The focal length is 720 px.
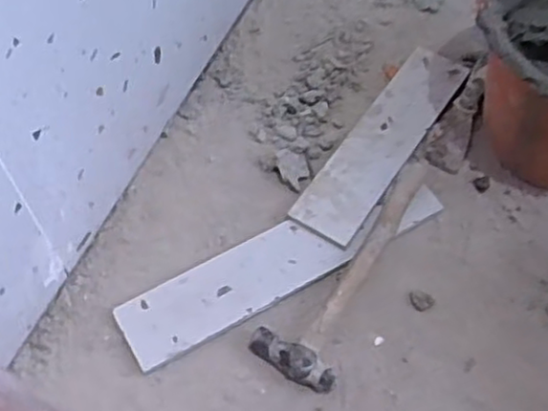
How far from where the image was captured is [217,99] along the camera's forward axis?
36.18 inches

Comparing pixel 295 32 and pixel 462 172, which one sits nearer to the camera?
pixel 462 172

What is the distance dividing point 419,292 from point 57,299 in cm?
38.9

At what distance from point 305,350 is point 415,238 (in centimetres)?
19.1

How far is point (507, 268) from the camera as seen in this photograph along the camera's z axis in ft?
2.625

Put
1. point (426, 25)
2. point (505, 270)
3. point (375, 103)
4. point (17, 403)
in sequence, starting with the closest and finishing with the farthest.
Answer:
point (17, 403) → point (505, 270) → point (375, 103) → point (426, 25)

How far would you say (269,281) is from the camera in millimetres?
782

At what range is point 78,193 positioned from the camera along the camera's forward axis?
72.3 centimetres

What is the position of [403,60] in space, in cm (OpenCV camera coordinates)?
(17.1, -19.2, 95.1)

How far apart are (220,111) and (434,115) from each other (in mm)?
269

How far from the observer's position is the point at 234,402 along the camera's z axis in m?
0.720

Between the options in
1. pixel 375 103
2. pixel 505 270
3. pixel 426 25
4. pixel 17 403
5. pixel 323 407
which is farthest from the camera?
pixel 426 25

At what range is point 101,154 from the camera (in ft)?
2.407

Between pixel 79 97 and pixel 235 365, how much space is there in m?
0.308

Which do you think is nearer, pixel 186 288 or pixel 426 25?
pixel 186 288

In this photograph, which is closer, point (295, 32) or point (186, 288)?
point (186, 288)

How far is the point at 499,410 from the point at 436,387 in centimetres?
6.4

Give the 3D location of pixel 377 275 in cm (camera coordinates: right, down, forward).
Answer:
(11.2, 7.6, 77.4)

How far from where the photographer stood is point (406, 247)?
2.629ft

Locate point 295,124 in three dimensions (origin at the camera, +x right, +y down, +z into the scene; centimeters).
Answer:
(2.6, -10.1, 89.7)

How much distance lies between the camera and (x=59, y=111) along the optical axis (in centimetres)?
63.5

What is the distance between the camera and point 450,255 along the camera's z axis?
0.809 meters

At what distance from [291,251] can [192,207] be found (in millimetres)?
130
